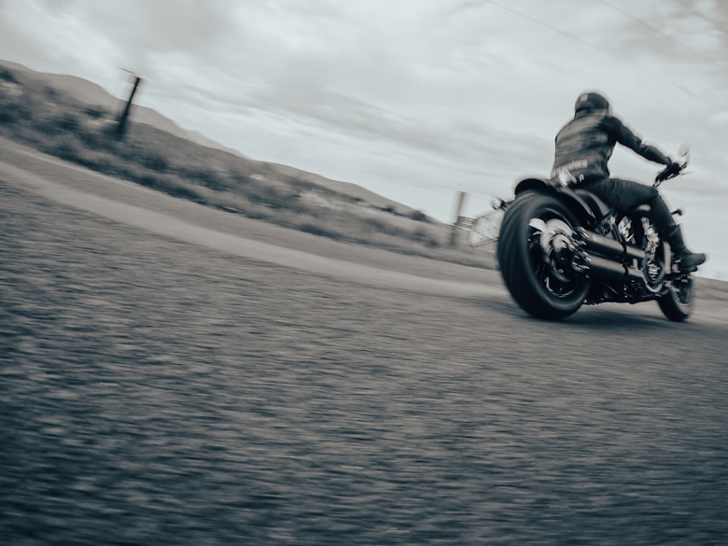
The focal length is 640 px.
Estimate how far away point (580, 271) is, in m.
3.857
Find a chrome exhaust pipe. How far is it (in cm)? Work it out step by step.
Position in the image: (609, 246)
Edges: (579, 235), (643, 259)
Span in the image = √((643 - 579)² + (259 - 235)²) = 68 px
Real span ≈ 43.0 cm
Depth = focal length × real span / span in the image = 640 × 43.0 / 68 = 404.7 cm
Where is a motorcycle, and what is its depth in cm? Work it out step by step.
Position in the image: (583, 250)
Edges: (471, 228), (693, 271)
Span in the image = √((693 - 471)² + (271 - 228)²) = 226 px
Real span ≈ 139.0 cm
Depth = focal length × real span / span in the image = 640 × 139.0 / 226 = 393.6 cm
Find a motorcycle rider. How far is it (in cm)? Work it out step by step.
Position in the image: (594, 170)
Edges: (571, 119), (696, 267)
Span in the image = √((696 - 571)² + (267 - 119)²) = 194 px
Real span ≈ 125.8 cm
Depth = focal length × real span / span in the image = 640 × 125.8 / 194 = 415.0 cm
